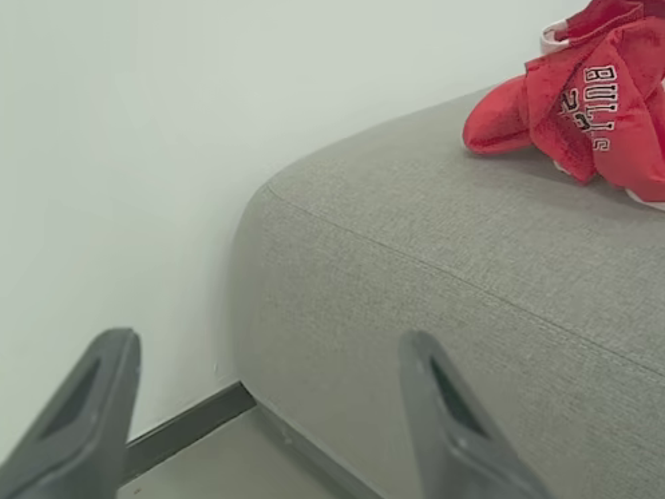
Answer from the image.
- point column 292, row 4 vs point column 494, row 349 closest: point column 494, row 349
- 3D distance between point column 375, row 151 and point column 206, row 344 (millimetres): 288
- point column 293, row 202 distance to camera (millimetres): 566
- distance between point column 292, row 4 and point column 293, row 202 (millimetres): 212
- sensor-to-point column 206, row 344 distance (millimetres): 718
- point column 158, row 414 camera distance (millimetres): 696
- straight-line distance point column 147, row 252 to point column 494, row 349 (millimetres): 349
